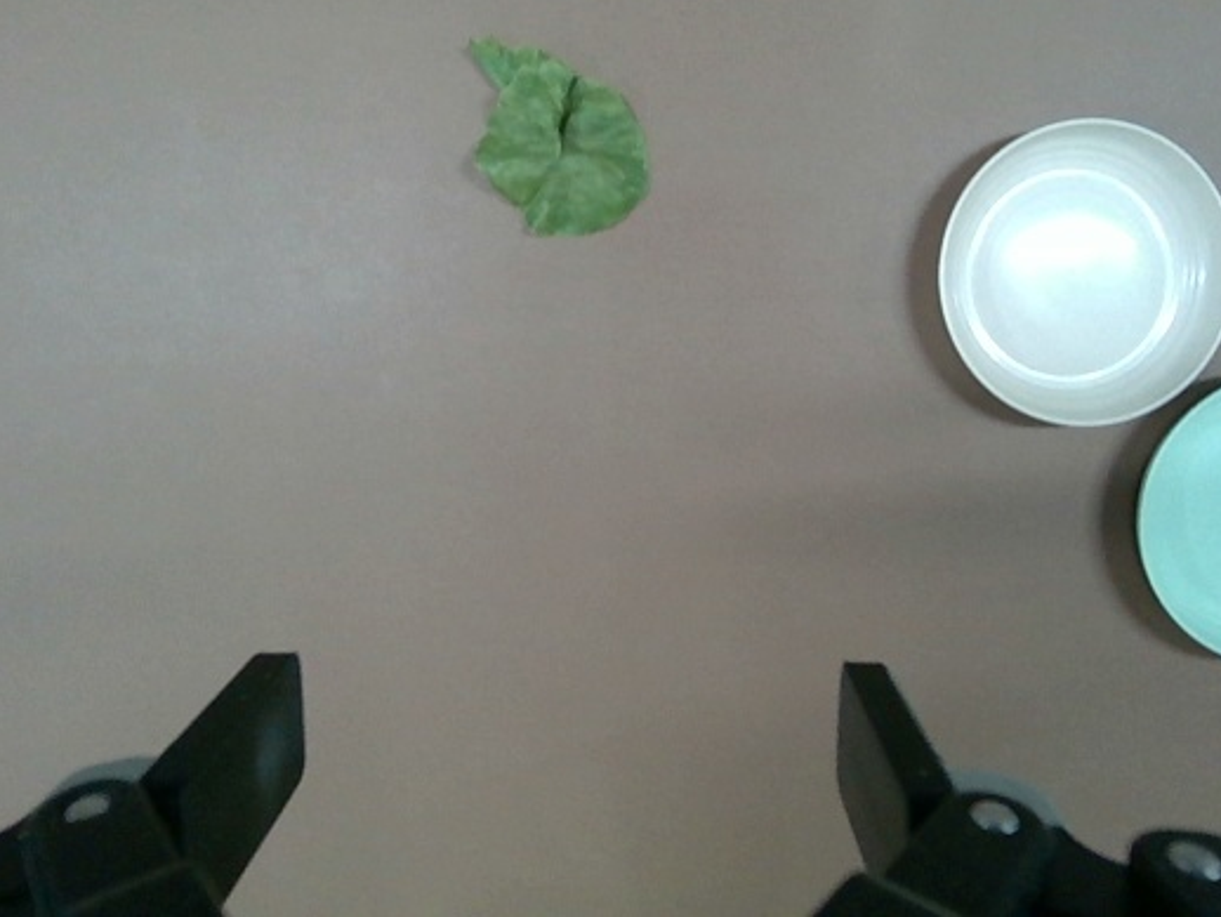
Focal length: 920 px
grip width for the green lettuce leaf (cm): 10.3
